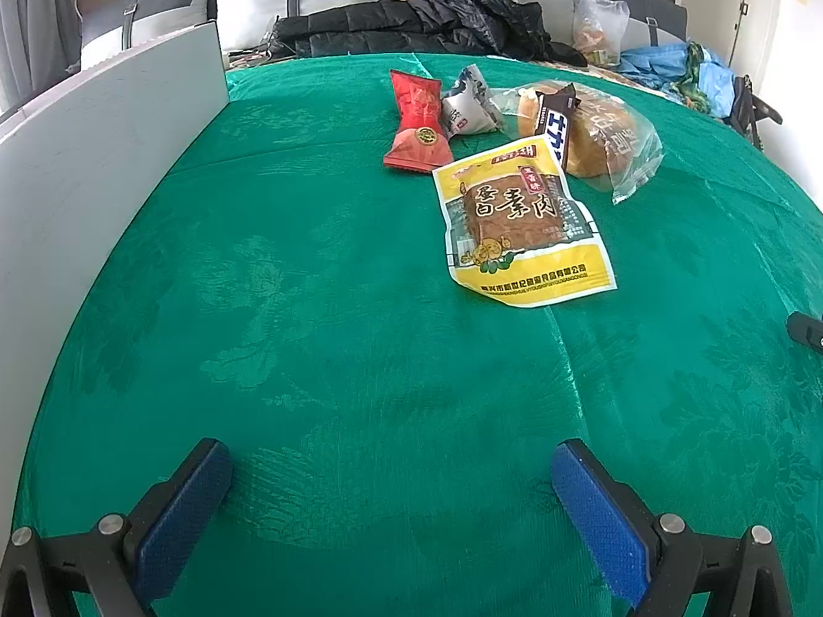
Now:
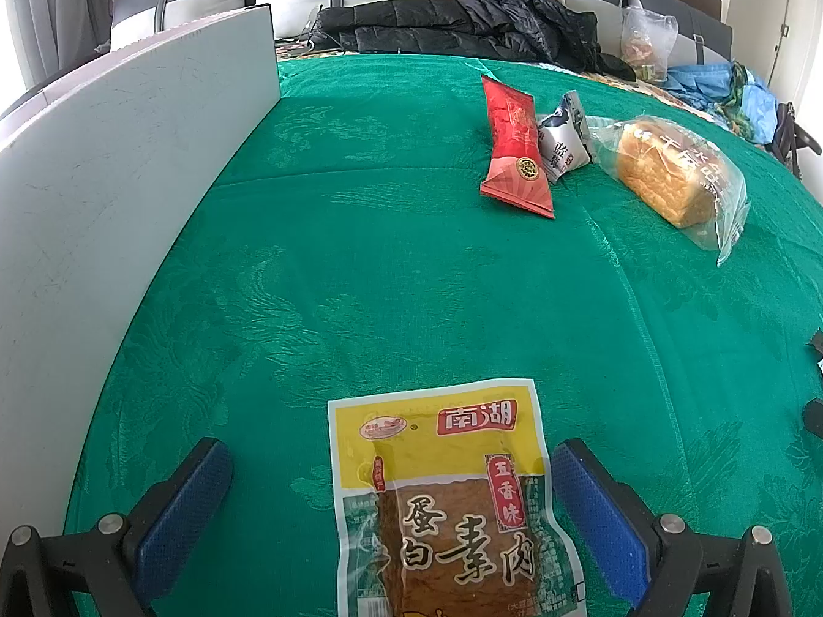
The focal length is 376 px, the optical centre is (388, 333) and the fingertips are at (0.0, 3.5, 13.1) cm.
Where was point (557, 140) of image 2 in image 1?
[452, 107]
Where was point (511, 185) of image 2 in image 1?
[411, 152]
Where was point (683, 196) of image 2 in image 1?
[576, 146]
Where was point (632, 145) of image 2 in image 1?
[528, 107]
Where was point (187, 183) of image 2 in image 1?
[144, 172]
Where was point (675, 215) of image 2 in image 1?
[572, 164]
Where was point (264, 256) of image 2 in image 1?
[198, 218]
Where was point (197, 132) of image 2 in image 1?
[152, 131]
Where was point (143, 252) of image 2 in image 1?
[106, 224]
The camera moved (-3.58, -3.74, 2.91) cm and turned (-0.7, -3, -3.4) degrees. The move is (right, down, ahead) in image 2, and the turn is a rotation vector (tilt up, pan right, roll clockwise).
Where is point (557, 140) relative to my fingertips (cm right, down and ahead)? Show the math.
Match in image 1: (452, 107)
Lens distortion: too large to triangulate
Depth by eye ≈ 18.9 cm
Right of the camera ≈ 10.2 cm
Down from the camera ≈ -11.7 cm
Offset = (right, down, depth) - fingertips = (10.2, -11.7, 18.9) - (0.0, 3.5, 13.1) = (10.2, -15.2, 5.8) cm
If I closed now, would that point be between the fingertips? no
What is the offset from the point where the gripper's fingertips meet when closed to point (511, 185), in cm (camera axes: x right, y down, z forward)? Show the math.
Match in image 1: (411, 152)
Lens distortion: too large to triangulate
Depth by eye ≈ 17.1 cm
Right of the camera ≈ 6.2 cm
Down from the camera ≈ -7.4 cm
Offset = (right, down, depth) - fingertips = (6.2, -7.4, 17.1) - (0.0, 3.5, 13.1) = (6.2, -10.9, 4.0) cm
If I closed now, would that point be between the fingertips? no
